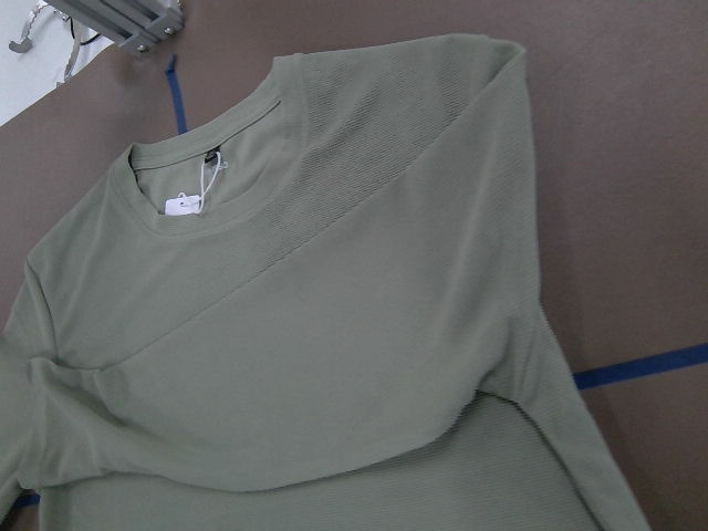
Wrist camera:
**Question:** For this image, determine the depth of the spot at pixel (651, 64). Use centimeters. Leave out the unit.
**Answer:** 30.3

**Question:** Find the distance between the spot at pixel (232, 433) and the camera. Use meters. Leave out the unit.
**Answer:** 0.397

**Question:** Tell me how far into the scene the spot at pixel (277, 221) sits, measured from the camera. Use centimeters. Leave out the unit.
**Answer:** 40.2

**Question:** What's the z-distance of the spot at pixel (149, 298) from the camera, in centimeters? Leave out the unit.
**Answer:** 45.1

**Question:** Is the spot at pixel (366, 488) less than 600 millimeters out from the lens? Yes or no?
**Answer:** yes

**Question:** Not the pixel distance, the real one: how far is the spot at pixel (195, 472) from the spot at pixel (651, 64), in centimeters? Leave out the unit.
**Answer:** 42.6

